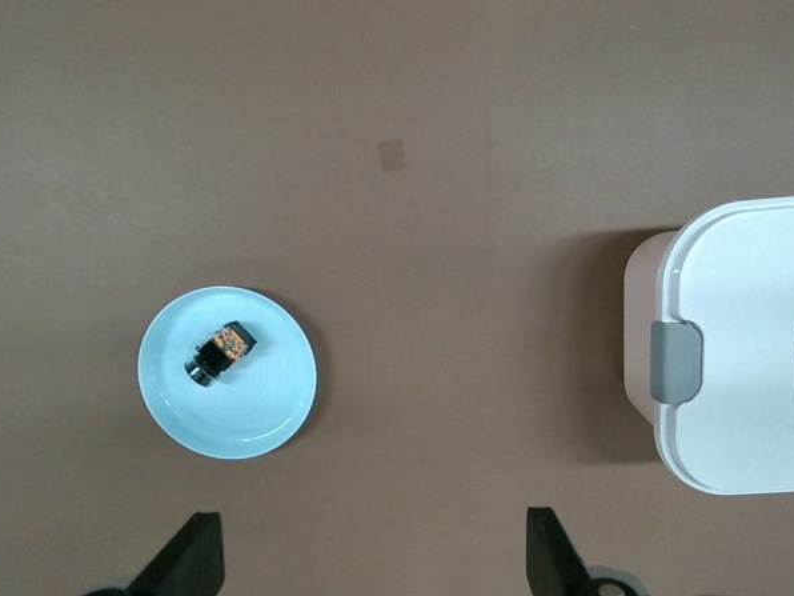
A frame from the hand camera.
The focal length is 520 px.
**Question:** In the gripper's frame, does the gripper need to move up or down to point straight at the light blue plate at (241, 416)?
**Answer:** down

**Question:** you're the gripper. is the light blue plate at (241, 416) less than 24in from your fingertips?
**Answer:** yes

